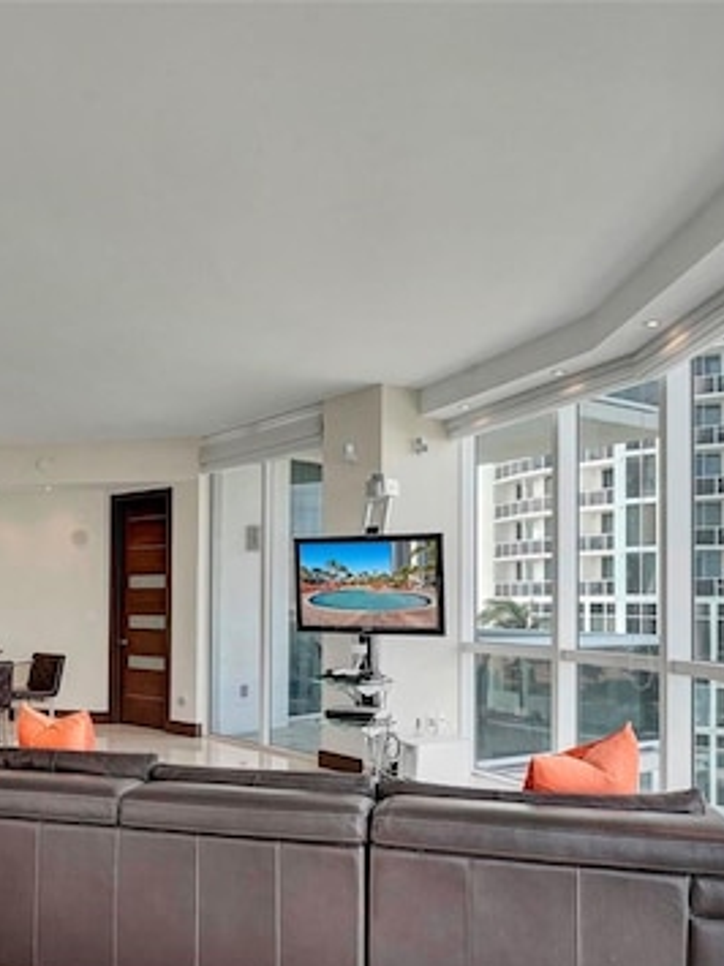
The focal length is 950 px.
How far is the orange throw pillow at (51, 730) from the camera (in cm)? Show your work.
Opposite edges: (15, 725), (95, 730)
Physical size ≈ 30.2 cm
Apparent size = √((95 − 15)² + (730 − 725)²) = 80 px
Depth = focal length × physical size / apparent size = 950 × 30.2 / 80 = 358.6 cm
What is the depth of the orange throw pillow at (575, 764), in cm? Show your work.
Opposite edges: (528, 764), (640, 764)
Physical size ≈ 35.8 cm
Apparent size = 640 − 528 = 112 px
Depth = focal length × physical size / apparent size = 950 × 35.8 / 112 = 303.7 cm
